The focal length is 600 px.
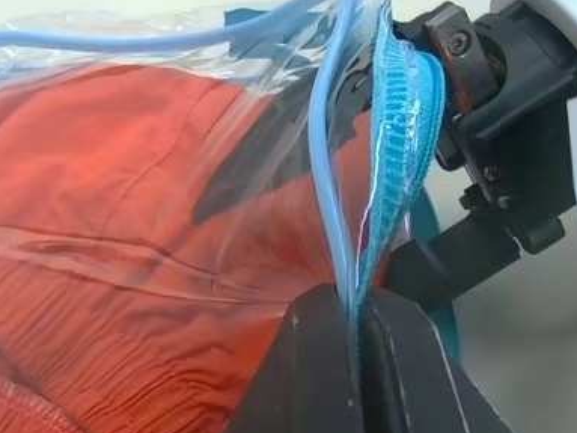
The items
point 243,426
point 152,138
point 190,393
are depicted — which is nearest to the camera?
point 243,426

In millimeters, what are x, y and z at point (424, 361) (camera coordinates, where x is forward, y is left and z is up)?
(69, -16, -17)

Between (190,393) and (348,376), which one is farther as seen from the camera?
(190,393)

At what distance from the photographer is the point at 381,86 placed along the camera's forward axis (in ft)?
0.35

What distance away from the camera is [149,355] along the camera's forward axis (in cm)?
13.4

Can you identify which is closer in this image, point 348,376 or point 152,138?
point 348,376

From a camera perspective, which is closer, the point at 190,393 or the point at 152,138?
the point at 190,393

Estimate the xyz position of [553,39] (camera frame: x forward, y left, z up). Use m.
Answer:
(0.143, -0.063, 0.042)

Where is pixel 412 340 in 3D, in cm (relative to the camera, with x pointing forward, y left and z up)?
(7.2, -1.5, -1.5)

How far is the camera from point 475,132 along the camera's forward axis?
14.4 cm

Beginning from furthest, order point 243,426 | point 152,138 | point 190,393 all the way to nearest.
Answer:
point 152,138 → point 190,393 → point 243,426

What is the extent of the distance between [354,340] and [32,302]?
0.10m

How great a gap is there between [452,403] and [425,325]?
1.3 centimetres

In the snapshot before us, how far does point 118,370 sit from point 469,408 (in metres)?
0.09

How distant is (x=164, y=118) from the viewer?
19.0 cm

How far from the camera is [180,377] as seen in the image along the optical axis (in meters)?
0.13

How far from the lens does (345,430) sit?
2.35 inches

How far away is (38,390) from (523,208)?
12.7 centimetres

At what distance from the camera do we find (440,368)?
0.223ft

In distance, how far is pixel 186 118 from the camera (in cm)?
18.7

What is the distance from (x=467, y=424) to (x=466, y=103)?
0.329 feet

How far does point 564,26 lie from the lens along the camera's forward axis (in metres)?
0.14
